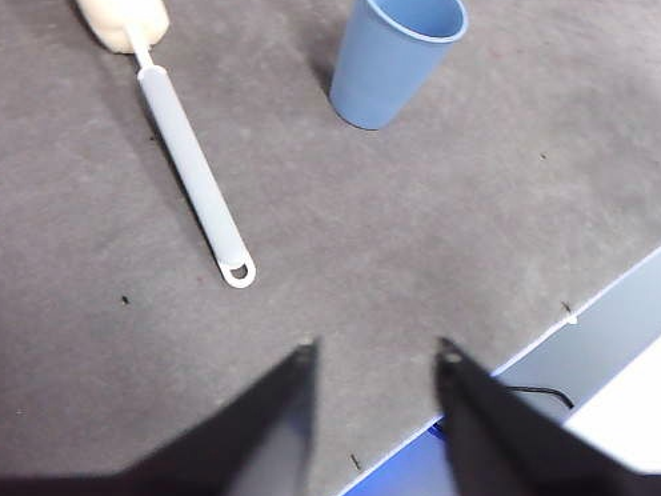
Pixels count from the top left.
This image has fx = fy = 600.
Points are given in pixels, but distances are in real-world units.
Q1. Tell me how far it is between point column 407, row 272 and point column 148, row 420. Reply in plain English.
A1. Estimated: 19.5 centimetres.

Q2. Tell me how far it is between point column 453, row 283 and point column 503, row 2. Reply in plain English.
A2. Estimated: 41.7 centimetres.

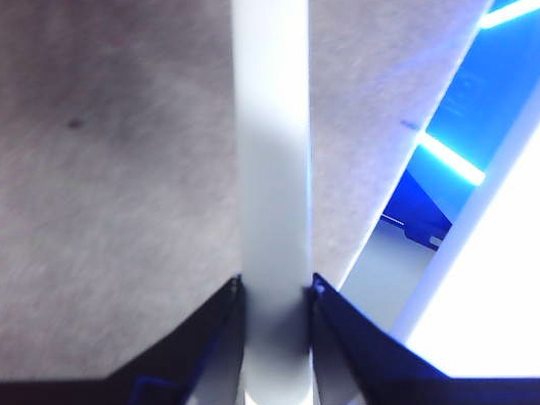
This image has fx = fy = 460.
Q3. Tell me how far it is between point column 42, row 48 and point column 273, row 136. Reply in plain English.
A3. Estimated: 15.7 centimetres.

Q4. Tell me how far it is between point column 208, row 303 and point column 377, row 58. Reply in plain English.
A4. Estimated: 15.1 centimetres.

